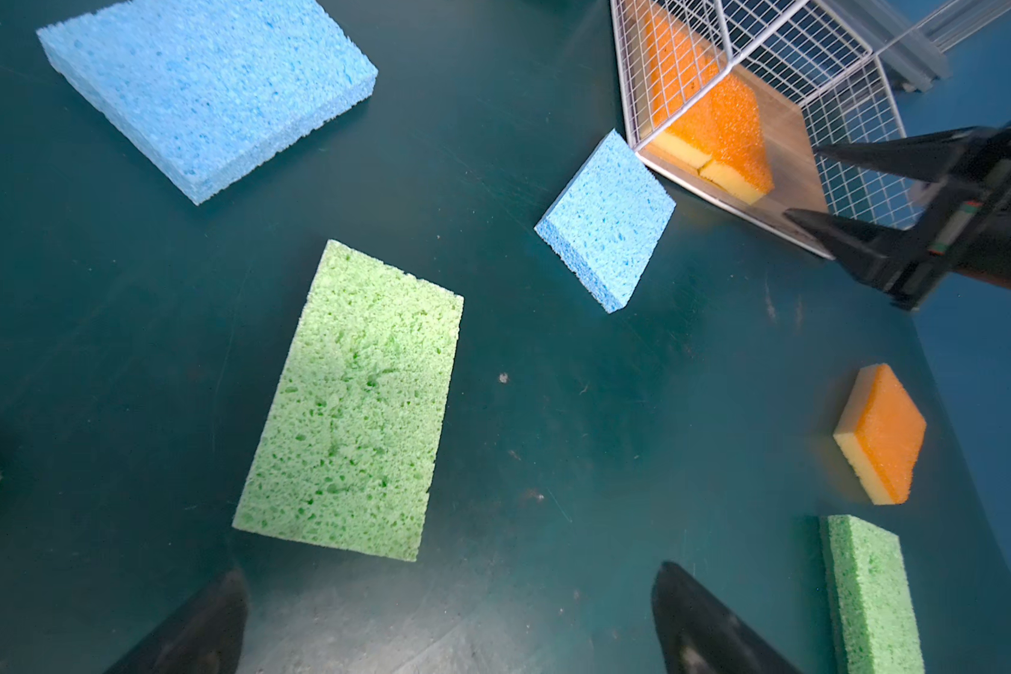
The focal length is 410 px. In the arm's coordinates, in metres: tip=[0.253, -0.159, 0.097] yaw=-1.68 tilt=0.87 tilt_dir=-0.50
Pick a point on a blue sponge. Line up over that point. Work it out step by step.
Blue sponge: pixel (218, 65)
Spot straight below the gripper: (371, 546)
Error right in the picture ≈ -0.079 m
Error up in the picture ≈ 0.185 m
Picture right, in the arm's axes = (cos(yaw), sin(yaw)) = (cos(-1.68), sin(-1.68)) = (-0.109, -0.994)
Picture up, in the arm's axes = (-sin(yaw), cos(yaw)) = (0.994, -0.109)
Move = error right × picture right + error up × picture up = -0.079 × (-0.109, -0.994) + 0.185 × (0.994, -0.109) = (0.193, 0.058) m
New position = tip + move = (0.253, -0.159) + (0.193, 0.058) = (0.446, -0.101) m
Distance to move = √(0.193² + 0.058²) = 0.202 m
Lined up before moving (within 0.02 m)? 0.202 ≥ 0.02, so no
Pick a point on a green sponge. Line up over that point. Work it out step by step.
Green sponge: pixel (338, 482)
Spot straight below the gripper: (371, 546)
Error right in the picture ≈ -0.013 m
Error up in the picture ≈ 0.022 m
Picture right, in the arm's axes = (cos(yaw), sin(yaw)) = (cos(-1.68), sin(-1.68)) = (-0.109, -0.994)
Picture up, in the arm's axes = (-sin(yaw), cos(yaw)) = (0.994, -0.109)
Move = error right × picture right + error up × picture up = -0.013 × (-0.109, -0.994) + 0.022 × (0.994, -0.109) = (0.023, 0.011) m
New position = tip + move = (0.253, -0.159) + (0.023, 0.011) = (0.276, -0.148) m
Distance to move = √(0.023² + 0.011²) = 0.025 m
Lined up before moving (within 0.02 m)? 0.025 ≥ 0.02, so no
